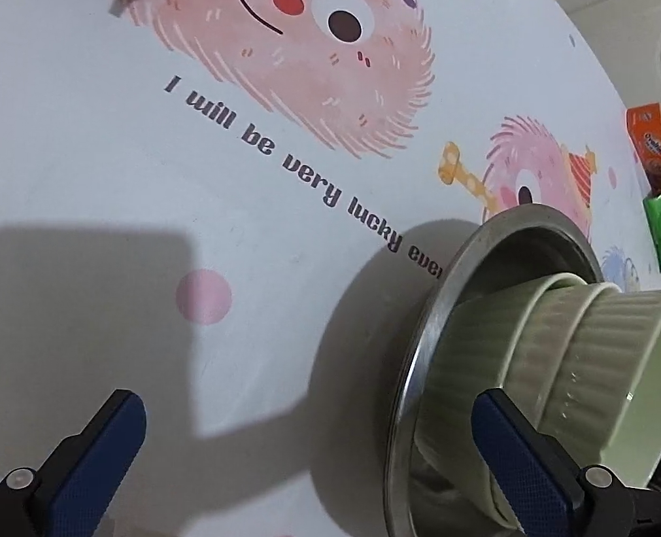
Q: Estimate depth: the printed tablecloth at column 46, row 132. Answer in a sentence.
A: The printed tablecloth at column 46, row 132 sits about 11.1 centimeters away.
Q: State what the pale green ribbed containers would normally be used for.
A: They would normally be used for holding or serving small portions of food.
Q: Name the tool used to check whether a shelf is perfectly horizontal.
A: A spirit level
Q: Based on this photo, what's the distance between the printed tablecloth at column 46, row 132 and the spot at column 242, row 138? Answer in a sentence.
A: I'd say 7.7 centimeters.
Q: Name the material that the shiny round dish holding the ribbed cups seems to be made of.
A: Metal, likely stainless steel
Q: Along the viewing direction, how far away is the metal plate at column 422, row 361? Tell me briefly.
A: 12.0 centimeters, roughly.
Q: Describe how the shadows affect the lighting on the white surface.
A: Unevenly lit, with dark shadows
